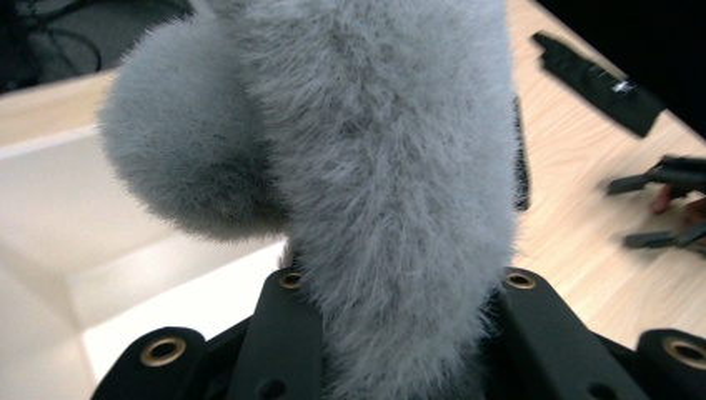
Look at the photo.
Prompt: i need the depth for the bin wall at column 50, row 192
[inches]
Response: 8.8 in.

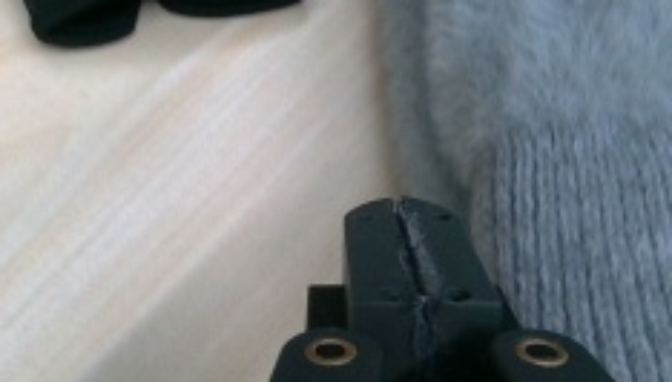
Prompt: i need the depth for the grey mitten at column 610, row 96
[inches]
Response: 6.2 in.

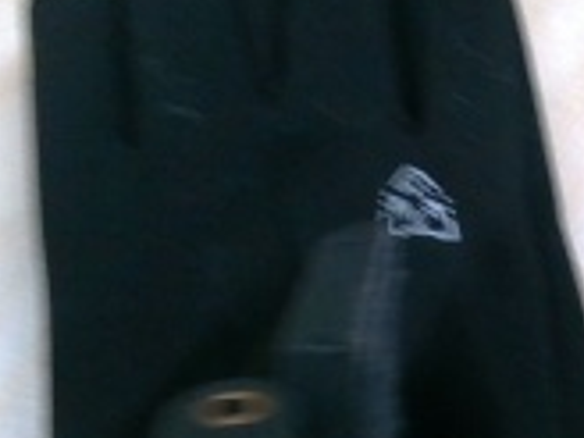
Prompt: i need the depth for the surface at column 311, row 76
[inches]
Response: 6.6 in.

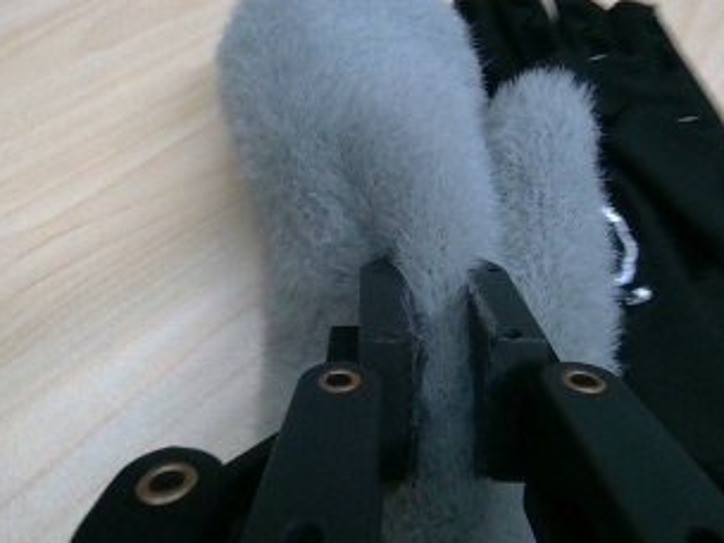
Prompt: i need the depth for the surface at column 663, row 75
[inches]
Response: 7.4 in.

